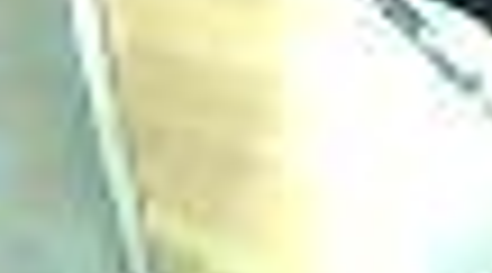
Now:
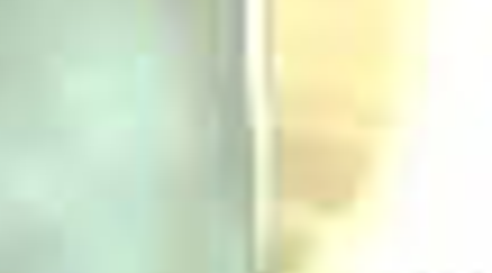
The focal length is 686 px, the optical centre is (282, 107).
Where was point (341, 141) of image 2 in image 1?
[215, 138]
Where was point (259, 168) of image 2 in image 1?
[125, 171]
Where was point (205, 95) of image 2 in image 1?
[18, 88]
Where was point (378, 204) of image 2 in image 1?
[271, 225]
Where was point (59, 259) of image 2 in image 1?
out of view
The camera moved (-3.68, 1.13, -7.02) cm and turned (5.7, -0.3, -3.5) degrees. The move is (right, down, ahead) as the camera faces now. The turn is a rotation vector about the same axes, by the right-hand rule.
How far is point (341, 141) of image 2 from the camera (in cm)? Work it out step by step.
In image 1: (215, 138)
Lens distortion: small
Without the rotation = (215, 138) rotated by (-5.7, 0.3, 3.5) degrees = (214, 203)
Parallax in x = 214 - 341 = -127 px
Pixels from centre = 214 - 282 = -68 px
Depth = (focal length × move right - pixels from centre × move ahead) / parallax = (686 × (-3.68) - (-68) × (-7.02)) / (-127) = (-2524.48 - 477.36) / (-127) = -3001.84 / (-127) = 23.6 cm
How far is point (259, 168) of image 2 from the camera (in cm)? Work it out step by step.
In image 1: (125, 171)
Lens distortion: small
Without the rotation = (125, 171) rotated by (-5.7, 0.3, 3.5) degrees = (121, 231)
Parallax in x = 121 - 259 = -138 px
Pixels from centre = 121 - 282 = -161 px
Depth = (focal length × move right - pixels from centre × move ahead) / parallax = (686 × (-3.68) - (-161) × (-7.02)) / (-138) = (-2524.48 - 1130.22) / (-138) = -3654.7 / (-138) = 26.5 cm
